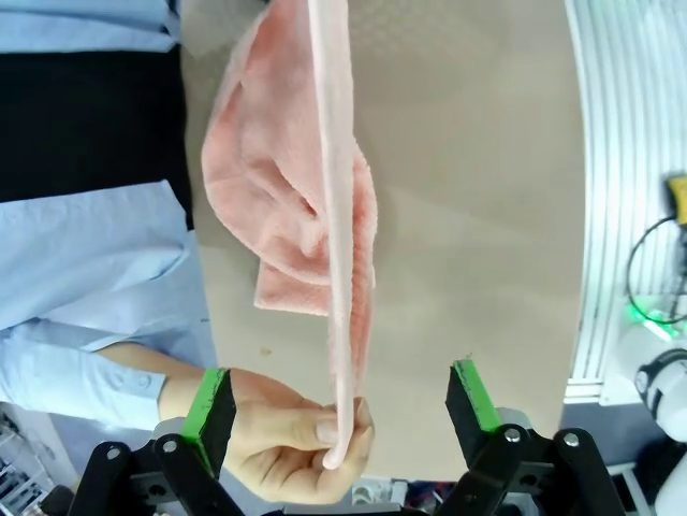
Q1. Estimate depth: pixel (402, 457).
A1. Around 24.8 in

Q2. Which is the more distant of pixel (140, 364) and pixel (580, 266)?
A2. Pixel (580, 266)

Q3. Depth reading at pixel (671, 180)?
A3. Around 20.0 in

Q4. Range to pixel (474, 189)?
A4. Around 19.4 in

